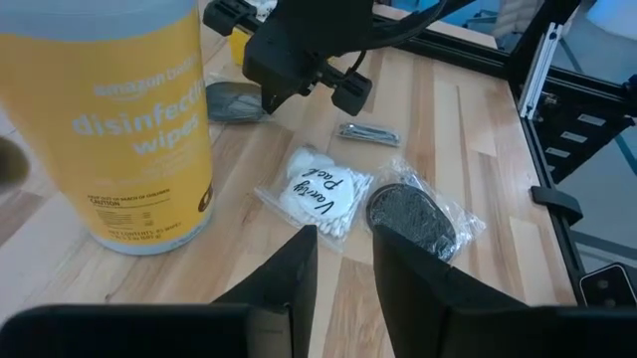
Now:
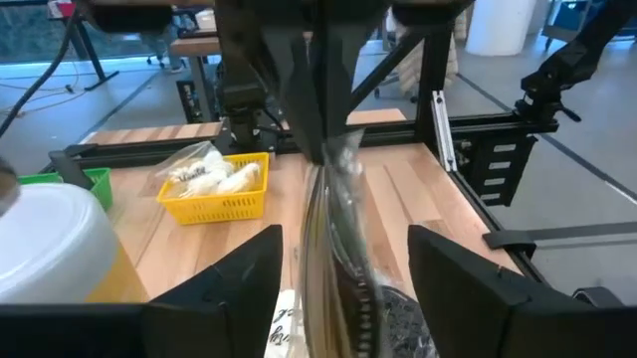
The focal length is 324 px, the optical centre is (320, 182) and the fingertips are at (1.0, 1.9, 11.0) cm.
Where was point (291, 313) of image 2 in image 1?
[321, 175]
